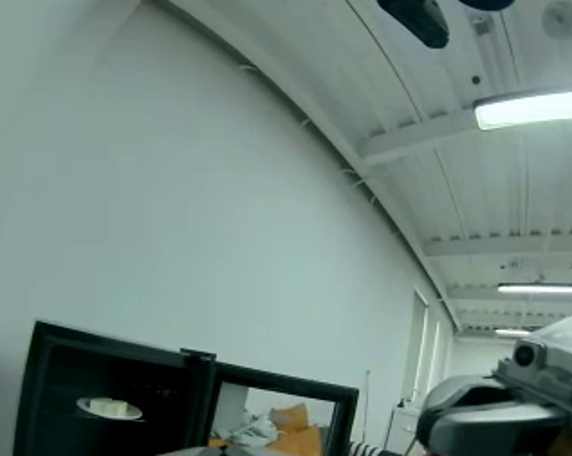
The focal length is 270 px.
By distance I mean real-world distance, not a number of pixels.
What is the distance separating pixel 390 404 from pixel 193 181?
3027 millimetres

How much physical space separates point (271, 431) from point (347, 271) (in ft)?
5.74

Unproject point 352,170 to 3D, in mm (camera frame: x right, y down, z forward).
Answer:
(581, -511, 2513)

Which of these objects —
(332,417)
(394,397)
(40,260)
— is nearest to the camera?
(332,417)

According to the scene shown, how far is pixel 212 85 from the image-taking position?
59.16 inches

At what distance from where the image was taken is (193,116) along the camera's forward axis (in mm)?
1350

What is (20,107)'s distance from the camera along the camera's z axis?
0.72 meters

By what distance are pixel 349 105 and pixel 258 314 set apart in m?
1.70

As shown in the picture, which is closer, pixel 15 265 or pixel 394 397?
pixel 15 265

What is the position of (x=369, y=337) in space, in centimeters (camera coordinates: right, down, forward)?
(78.4, 94.7, 233.9)

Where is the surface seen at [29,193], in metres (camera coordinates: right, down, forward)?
(-0.838, -0.184, 0.706)

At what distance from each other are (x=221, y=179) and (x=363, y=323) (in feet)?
5.62

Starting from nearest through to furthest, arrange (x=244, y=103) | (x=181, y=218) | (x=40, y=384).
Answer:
(x=40, y=384) → (x=181, y=218) → (x=244, y=103)

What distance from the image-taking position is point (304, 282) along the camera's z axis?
172.5 centimetres

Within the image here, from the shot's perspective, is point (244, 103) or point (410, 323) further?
point (410, 323)

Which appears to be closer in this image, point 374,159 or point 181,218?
point 181,218

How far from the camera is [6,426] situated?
0.41m

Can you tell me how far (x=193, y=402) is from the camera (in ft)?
1.57

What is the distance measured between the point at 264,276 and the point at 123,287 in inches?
29.92

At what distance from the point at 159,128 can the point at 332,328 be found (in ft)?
5.42

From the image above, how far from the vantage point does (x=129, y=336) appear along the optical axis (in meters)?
0.84

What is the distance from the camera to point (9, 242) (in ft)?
2.03

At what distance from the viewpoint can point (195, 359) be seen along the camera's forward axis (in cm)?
53.6
